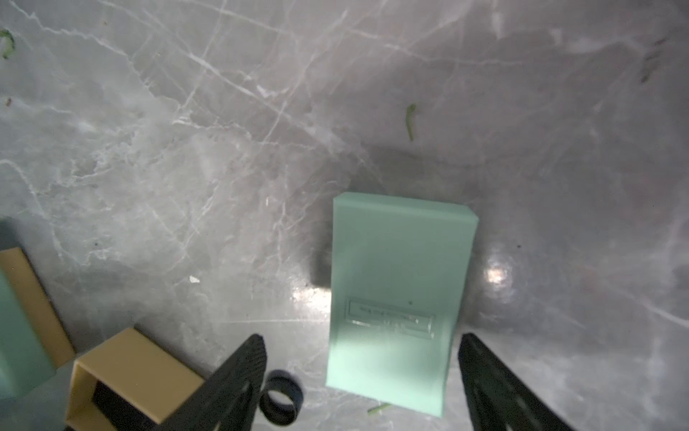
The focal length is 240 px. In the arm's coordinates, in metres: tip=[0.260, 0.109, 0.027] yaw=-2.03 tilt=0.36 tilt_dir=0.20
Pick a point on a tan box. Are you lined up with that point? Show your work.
Tan box: at (154, 382)
Going straight down, the gripper lands at: (357, 343)
Error right in the image ≈ -0.113 m
Error up in the image ≈ -0.042 m
Image right, in the arm's axes = (cos(yaw), sin(yaw)) = (cos(-2.03), sin(-2.03)) = (-0.443, -0.896)
Image up, in the arm's axes = (-sin(yaw), cos(yaw)) = (0.896, -0.443)
Move = error right * image right + error up * image up = -0.113 * (-0.443, -0.896) + (-0.042) * (0.896, -0.443) = (0.012, 0.120) m
Goal = tip + move = (0.260, 0.109) + (0.012, 0.120) = (0.272, 0.229) m
Distance to move = sqrt(0.012^2 + 0.120^2) = 0.121 m
Lined up (within 0.02 m)? 0.121 >= 0.02, so no
